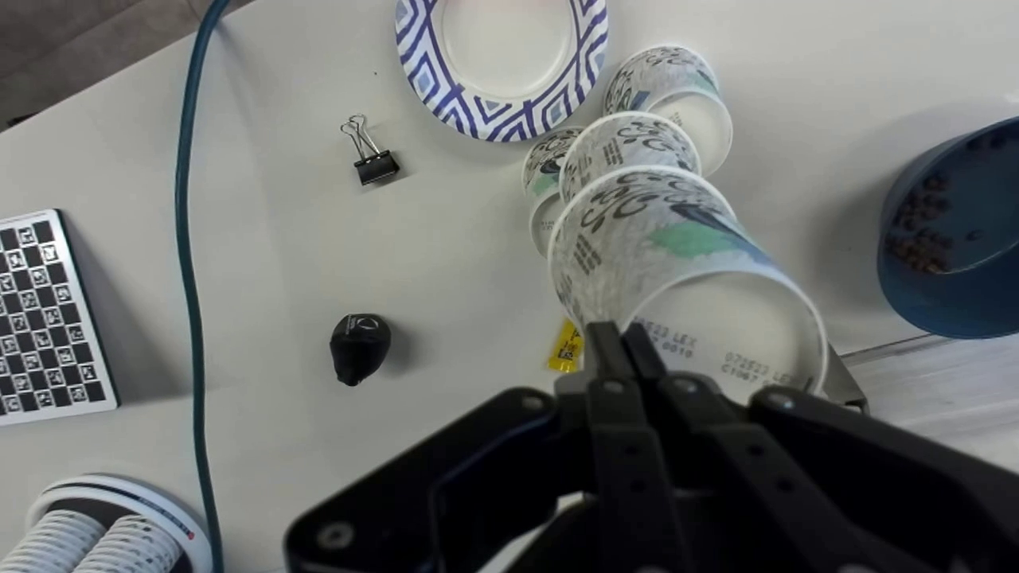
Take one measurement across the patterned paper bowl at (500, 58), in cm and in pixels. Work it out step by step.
Actual size ≈ 14.4 cm
Opposite edges: (404, 70), (600, 70)
Apparent size = 600 - 404 = 196 px
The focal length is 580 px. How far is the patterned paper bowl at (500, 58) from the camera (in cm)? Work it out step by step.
Distance from the camera = focal length · actual size / apparent size = 580 · 14.4 / 196 = 42.6 cm
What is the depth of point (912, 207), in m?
0.49
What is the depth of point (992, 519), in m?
0.09
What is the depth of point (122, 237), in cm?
56.8
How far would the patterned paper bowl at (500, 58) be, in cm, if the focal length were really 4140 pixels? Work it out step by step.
Distance from the camera = focal length · actual size / apparent size = 4140 · 14.4 / 196 = 304.2 cm
